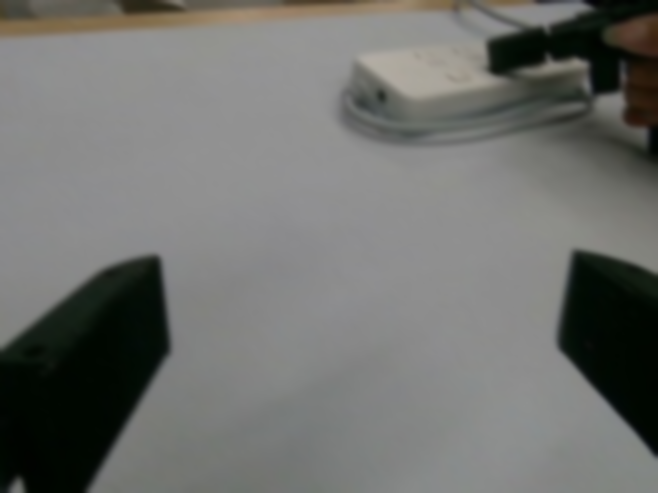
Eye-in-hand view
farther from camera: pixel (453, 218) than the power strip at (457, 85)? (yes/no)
no
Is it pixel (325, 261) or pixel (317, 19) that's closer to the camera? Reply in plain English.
That would be pixel (325, 261).
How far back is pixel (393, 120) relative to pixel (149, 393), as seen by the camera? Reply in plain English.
Pixel (393, 120) is 14.9 cm farther back.
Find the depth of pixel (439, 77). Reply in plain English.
Around 31.7 cm.
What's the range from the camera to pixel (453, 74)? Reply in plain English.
Estimated at 32.2 cm.
